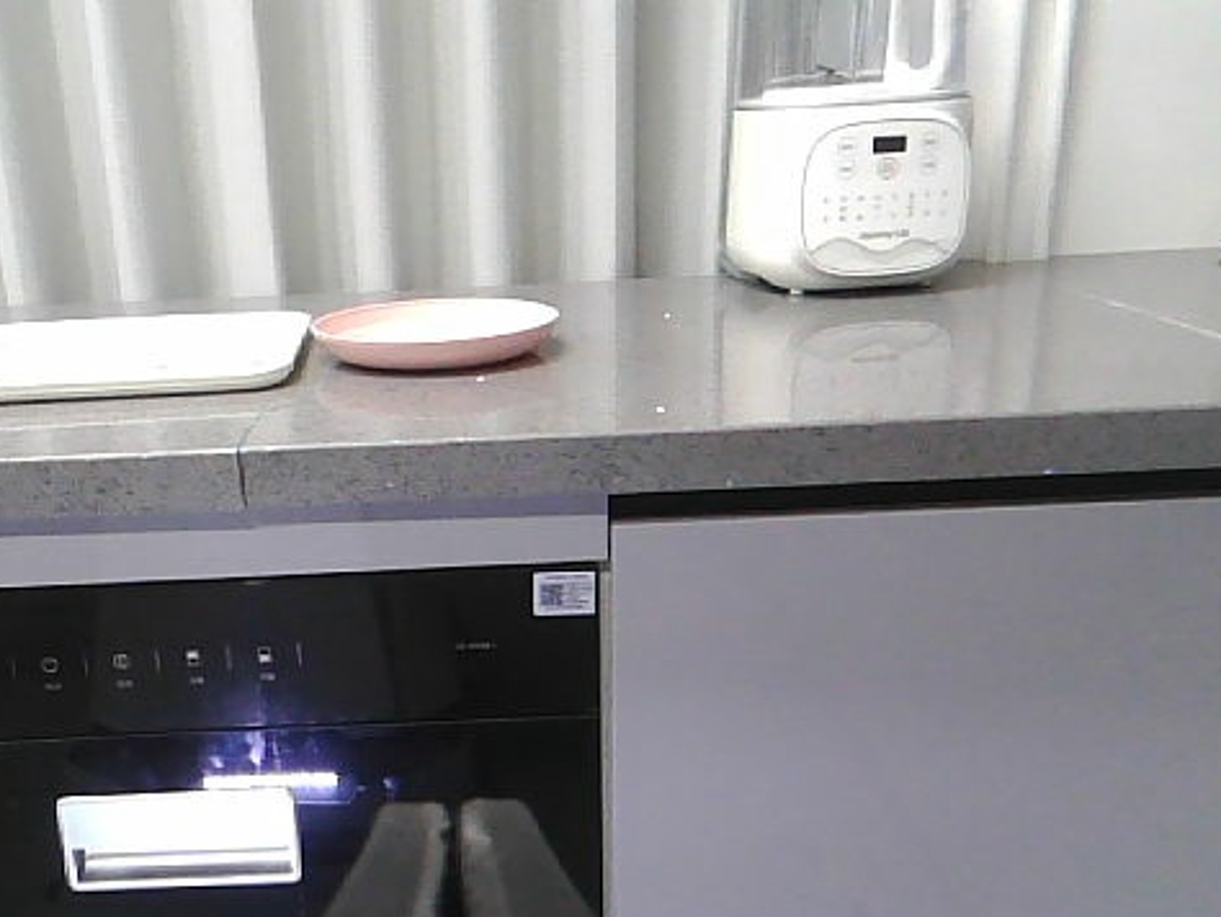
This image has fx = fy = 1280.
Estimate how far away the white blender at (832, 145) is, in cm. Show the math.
Real size ≈ 20.2 cm
Endpoints: (730, 145), (967, 145)
Size in pixels = 967 - 730 = 237 px
Distance = focal length × real size / size in pixels = 1280 × 20.2 / 237 = 109.1 cm
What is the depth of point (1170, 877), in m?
0.886
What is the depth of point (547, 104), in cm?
132.7
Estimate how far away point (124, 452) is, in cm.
76.9
